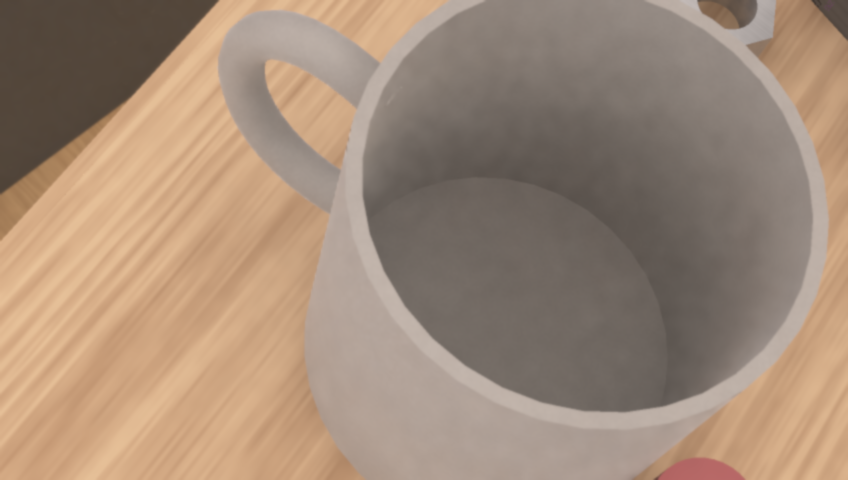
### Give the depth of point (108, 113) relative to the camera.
Roughly 162.8cm.

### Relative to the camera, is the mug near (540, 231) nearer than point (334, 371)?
No.

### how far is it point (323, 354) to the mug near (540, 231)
Roughly 7.3cm.

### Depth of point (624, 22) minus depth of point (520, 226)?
Roughly -7.0cm.

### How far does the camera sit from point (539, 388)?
Roughly 35.7cm.

